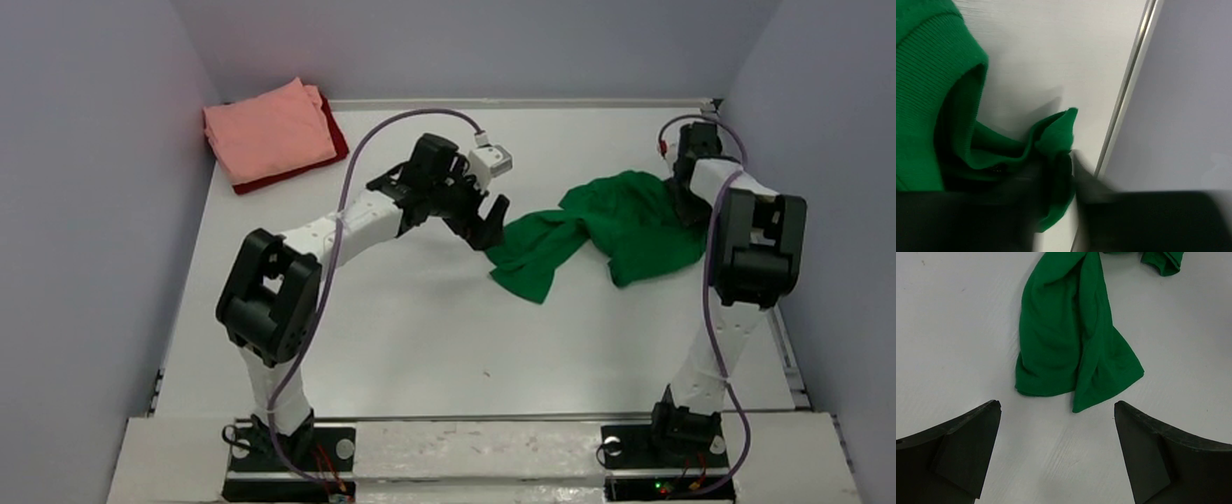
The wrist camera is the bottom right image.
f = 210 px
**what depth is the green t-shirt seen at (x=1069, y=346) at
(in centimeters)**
24.0 centimeters

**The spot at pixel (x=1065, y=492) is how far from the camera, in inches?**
10.1 inches

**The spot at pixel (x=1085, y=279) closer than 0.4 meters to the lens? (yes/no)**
Yes

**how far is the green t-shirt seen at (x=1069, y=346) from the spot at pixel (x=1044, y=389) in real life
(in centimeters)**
5.8 centimeters

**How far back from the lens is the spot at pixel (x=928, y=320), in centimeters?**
23.1 centimeters

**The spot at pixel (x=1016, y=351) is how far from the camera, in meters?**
0.251 meters

